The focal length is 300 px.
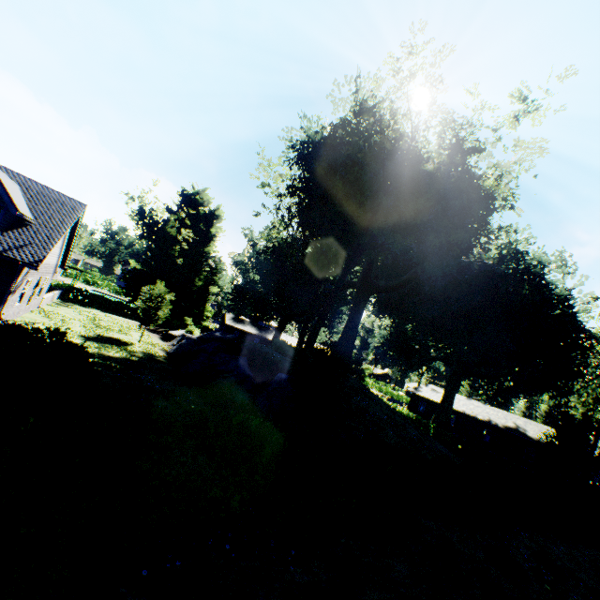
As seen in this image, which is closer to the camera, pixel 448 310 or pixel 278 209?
pixel 278 209

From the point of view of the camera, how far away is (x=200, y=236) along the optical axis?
52281 mm

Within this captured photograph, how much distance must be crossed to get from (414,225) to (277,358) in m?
16.1

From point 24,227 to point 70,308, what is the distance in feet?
47.4

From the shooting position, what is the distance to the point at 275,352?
23.9m

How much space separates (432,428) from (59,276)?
244 ft

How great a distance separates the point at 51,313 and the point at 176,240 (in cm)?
2819

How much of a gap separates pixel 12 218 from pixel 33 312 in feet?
26.6

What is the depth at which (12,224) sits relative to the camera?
1498cm

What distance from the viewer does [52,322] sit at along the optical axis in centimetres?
1945

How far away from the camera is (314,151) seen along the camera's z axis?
93.2 ft

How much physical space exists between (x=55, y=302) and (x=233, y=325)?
39170 millimetres

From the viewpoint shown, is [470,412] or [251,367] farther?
[470,412]

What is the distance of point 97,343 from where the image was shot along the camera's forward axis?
741 inches

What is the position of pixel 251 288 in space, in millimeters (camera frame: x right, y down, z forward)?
(-9747, -2366, 60562)

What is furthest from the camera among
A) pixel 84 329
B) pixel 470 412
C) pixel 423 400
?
pixel 423 400

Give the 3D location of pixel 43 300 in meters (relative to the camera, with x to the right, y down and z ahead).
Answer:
(-19.39, 0.04, 22.69)

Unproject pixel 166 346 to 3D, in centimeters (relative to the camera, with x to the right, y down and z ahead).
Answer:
(-1203, 418, 2702)

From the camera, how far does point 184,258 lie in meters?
49.8

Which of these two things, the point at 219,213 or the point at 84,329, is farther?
the point at 219,213

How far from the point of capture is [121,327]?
90.0 feet

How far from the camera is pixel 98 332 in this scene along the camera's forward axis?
870 inches

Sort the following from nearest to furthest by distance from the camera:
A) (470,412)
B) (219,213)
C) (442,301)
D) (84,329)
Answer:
(84,329) → (442,301) → (470,412) → (219,213)
